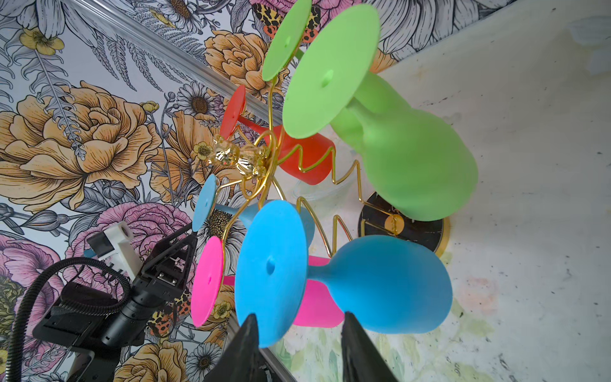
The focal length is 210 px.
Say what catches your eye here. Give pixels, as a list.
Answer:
- bright blue wine glass (390, 284)

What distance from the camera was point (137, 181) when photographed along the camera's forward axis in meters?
0.63

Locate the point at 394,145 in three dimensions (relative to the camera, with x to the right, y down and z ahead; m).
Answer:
(0.074, -0.041, 0.165)

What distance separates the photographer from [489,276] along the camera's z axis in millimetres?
277

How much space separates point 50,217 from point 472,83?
94.6cm

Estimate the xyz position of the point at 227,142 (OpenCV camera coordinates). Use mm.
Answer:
(-64, -49, 189)

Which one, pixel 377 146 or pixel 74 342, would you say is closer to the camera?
pixel 377 146

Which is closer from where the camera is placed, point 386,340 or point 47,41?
point 386,340

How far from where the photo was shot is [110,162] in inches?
23.37

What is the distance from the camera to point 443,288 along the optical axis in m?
0.18

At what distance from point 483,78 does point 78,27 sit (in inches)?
36.04

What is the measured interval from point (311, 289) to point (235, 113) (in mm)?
224

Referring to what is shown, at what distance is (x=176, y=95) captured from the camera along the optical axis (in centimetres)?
68.3

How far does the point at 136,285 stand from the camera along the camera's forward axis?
0.32 metres

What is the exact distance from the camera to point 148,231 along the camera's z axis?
2.136 ft

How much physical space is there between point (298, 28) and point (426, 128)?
0.13m

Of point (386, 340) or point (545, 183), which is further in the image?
point (386, 340)

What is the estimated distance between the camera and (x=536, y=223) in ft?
0.84
